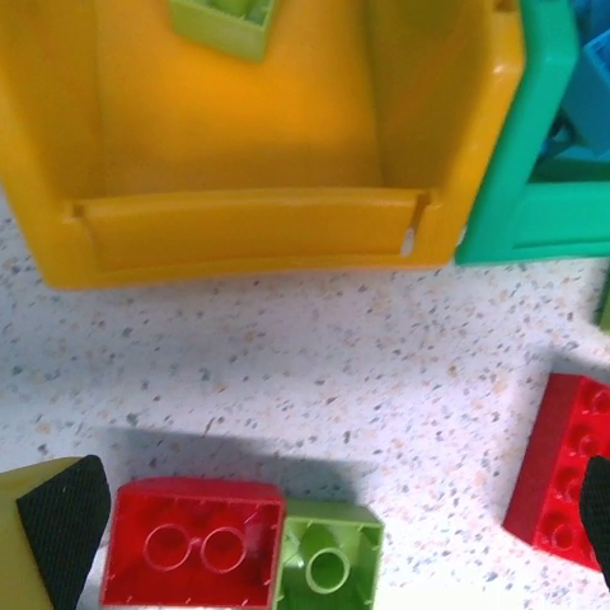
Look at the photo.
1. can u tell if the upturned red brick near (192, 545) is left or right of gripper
I'd say left.
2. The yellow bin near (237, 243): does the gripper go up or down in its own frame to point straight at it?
In the end effector's frame, the vertical direction toward the yellow bin near (237, 243) is up.
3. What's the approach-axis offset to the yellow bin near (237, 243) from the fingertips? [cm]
Still 6.6 centimeters.
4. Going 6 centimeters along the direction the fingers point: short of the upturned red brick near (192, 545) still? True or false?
false
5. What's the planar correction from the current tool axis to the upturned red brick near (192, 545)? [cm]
Move 4.5 centimeters to the left and 5.7 centimeters down.
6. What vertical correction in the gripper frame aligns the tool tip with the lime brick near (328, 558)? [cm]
The TCP, moving up or down in gripper coordinates to center on the lime brick near (328, 558), needs to go 6.9 centimeters down.
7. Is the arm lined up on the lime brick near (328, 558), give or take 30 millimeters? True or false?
false
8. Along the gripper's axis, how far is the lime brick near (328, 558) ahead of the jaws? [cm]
Approx. 3.4 centimeters.
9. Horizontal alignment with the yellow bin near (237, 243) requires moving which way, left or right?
That's left.
